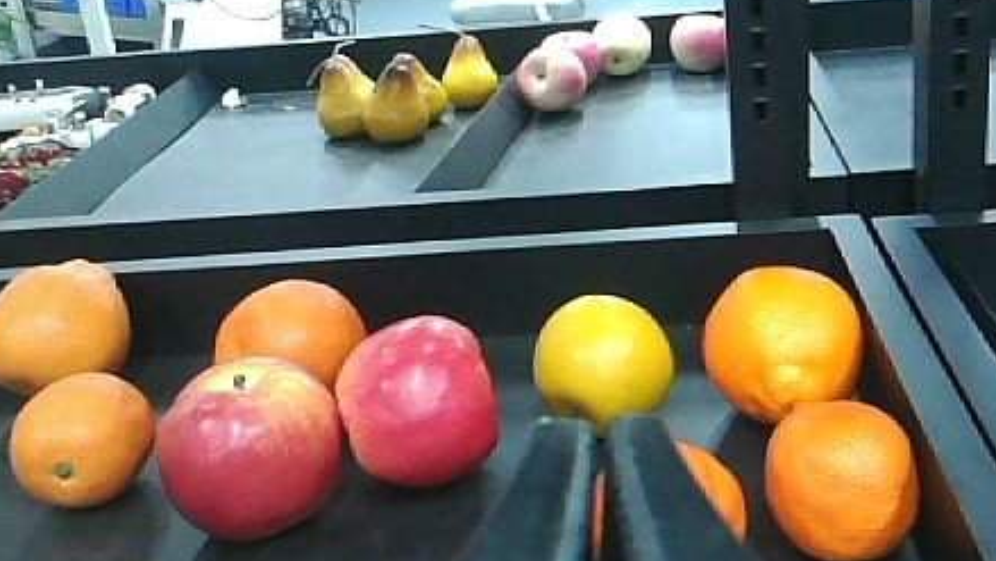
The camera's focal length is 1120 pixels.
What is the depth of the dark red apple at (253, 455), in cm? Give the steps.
Physical size: about 9.3 cm
Edge pixels: (223, 364), (278, 530)
Size in the image = sqrt((278 - 223)^2 + (530 - 364)^2) = 175 px
Distance from the camera = focal length * physical size / size in the image = 1120 * 9.3 / 175 = 59.5 cm
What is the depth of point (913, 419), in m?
0.552
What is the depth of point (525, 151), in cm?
124.1
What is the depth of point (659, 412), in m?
0.701
